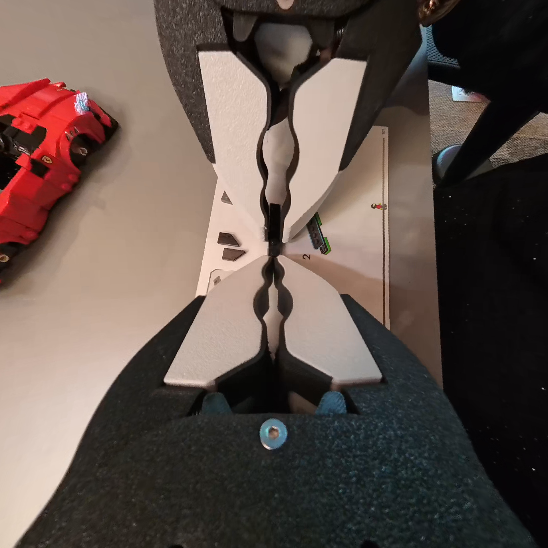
please estimate depth for the surface at (517, 281)
(Unit: centimeters) A rough figure will do. Answer in JSON. Answer: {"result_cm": 16}
please estimate depth for the surface at (364, 380)
(Unit: centimeters) A rough figure will do. Answer in JSON. Answer: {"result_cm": 6}
please estimate depth for the surface at (160, 354)
(Unit: centimeters) A rough figure will do. Answer in JSON. Answer: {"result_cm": 7}
please estimate depth for the surface at (311, 171)
(Unit: centimeters) A rough figure will do. Answer in JSON. Answer: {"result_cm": 11}
